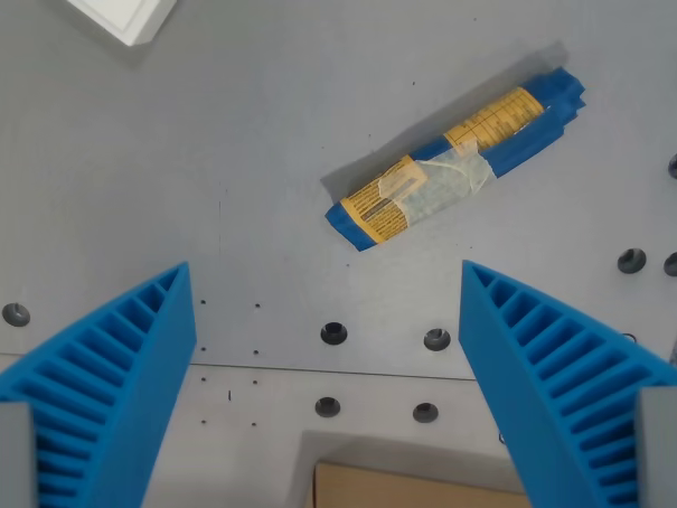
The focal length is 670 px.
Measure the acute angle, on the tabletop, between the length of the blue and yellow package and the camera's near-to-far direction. about 61°
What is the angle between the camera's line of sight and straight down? about 23°
